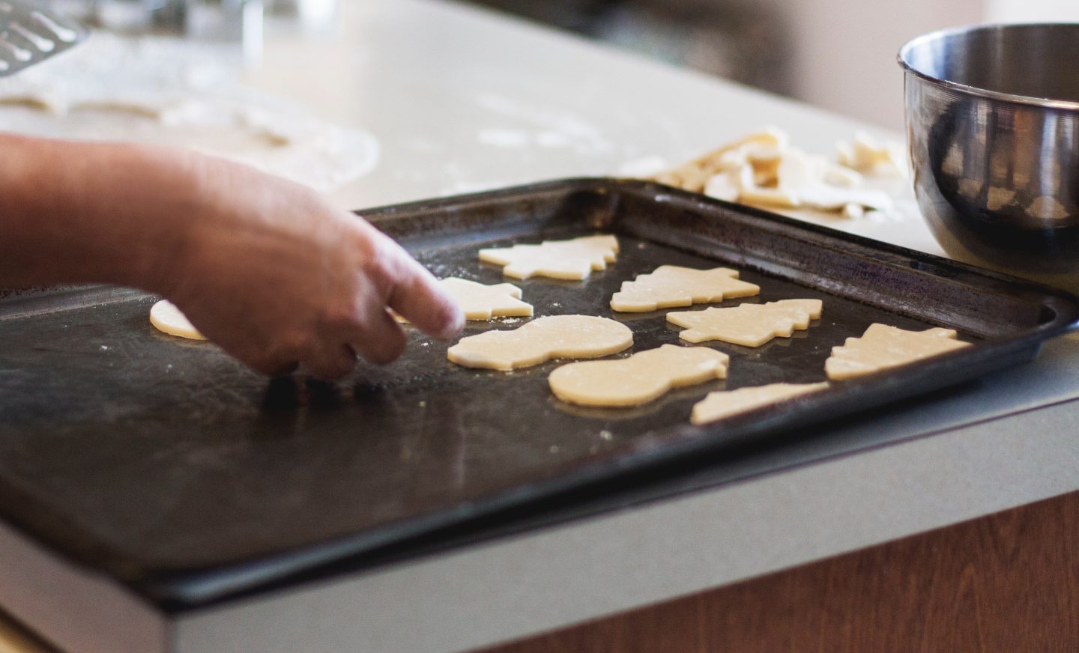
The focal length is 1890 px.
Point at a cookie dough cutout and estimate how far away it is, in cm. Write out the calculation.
Pixel: (638, 375)
Edges: (551, 390), (728, 360)
Span in pixels = sqrt((728 - 551)**2 + (390 - 360)**2) = 180 px
Actual span ~ 8.0 cm
Distance = focal length * actual span / span in pixels = 1890 * 8.0 / 180 = 84.0 cm
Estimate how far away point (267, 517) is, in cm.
70.5
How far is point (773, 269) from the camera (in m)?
1.01
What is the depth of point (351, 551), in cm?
67.6
